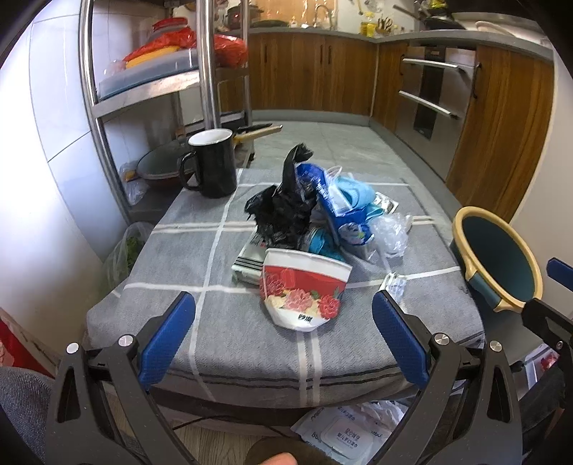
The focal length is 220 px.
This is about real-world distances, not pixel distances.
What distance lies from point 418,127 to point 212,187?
1.077 metres

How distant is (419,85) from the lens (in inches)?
30.56

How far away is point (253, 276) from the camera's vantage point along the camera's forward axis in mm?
259

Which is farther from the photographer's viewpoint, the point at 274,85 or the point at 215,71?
the point at 274,85

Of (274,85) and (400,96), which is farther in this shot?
(274,85)

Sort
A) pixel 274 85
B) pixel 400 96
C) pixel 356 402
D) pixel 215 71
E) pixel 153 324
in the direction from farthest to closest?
pixel 274 85 → pixel 400 96 → pixel 215 71 → pixel 356 402 → pixel 153 324

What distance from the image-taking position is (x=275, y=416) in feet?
0.971

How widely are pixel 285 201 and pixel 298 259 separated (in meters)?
0.064

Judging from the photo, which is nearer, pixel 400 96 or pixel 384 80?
pixel 400 96

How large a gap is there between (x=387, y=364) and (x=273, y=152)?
1101 mm

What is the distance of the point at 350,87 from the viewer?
4.475 ft

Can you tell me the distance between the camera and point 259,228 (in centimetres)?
27.3

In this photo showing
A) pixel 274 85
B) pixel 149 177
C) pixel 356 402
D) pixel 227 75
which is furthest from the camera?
pixel 274 85

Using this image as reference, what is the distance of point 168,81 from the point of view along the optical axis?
332mm

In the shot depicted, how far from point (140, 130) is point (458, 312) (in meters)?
1.005

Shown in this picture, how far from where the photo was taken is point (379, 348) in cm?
19.8

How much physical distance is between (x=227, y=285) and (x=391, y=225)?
0.750 feet

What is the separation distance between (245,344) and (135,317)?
14.4cm

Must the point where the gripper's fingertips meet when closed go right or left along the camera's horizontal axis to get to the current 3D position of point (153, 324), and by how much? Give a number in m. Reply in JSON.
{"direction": "left", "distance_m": 0.055}

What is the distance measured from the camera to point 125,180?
53.0cm

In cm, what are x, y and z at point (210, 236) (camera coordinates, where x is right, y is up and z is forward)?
(-11.2, -0.4, 32.5)

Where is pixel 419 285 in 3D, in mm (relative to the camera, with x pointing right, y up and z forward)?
(186, -70, 255)

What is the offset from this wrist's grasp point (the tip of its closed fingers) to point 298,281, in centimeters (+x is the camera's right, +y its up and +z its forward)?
(1.6, -1.4, 9.2)

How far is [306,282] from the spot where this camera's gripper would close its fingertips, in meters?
0.094

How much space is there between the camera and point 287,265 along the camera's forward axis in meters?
0.227

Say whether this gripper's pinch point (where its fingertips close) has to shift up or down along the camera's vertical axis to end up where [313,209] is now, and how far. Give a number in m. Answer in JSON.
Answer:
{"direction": "up", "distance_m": 0.065}

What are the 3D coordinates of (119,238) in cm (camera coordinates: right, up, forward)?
(-52.3, -1.4, 56.2)
